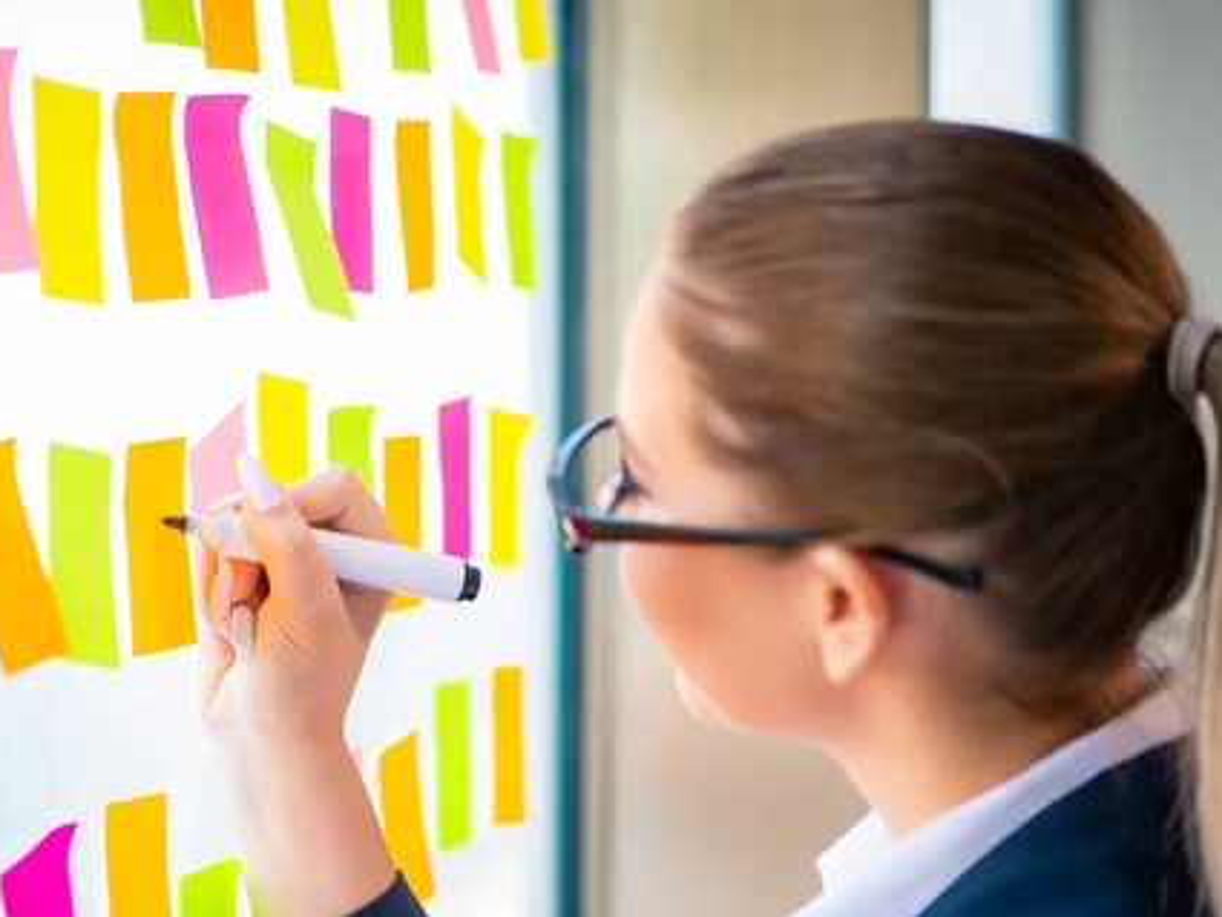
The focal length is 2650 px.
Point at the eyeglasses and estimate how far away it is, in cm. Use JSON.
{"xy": [611, 487], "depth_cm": 79.7}
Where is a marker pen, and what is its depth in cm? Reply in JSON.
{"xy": [352, 559], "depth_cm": 86.3}
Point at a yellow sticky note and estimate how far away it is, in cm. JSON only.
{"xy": [67, 191], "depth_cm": 88.0}
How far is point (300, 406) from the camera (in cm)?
99.4
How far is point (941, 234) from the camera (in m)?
0.73
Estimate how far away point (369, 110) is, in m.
1.02
